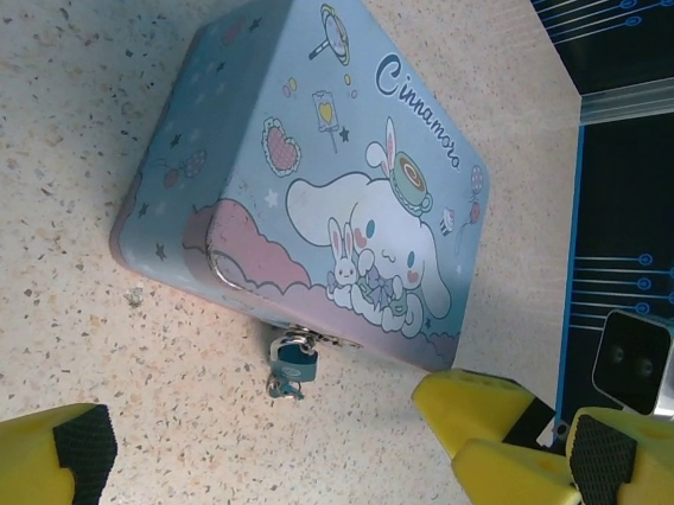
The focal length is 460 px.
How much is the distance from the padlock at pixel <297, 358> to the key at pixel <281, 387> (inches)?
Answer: My estimate is 1.0 inches.
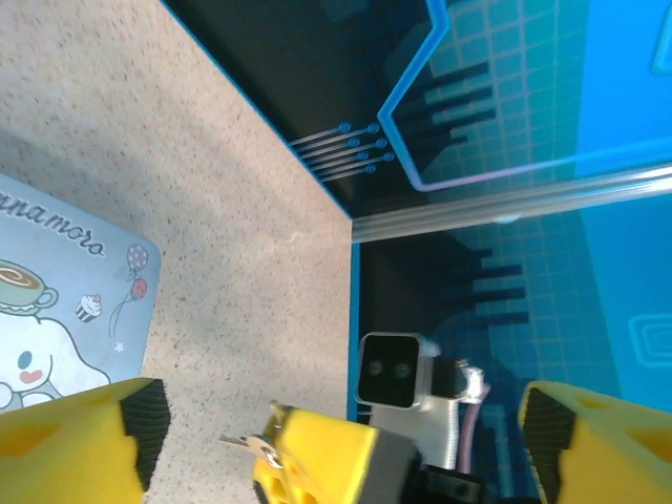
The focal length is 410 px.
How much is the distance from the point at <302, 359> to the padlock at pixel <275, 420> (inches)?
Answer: My estimate is 16.8 inches.
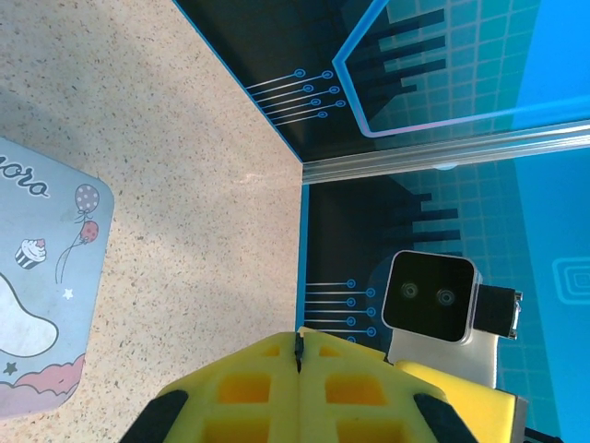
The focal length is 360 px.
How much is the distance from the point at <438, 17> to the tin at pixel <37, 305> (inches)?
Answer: My estimate is 20.5 inches.
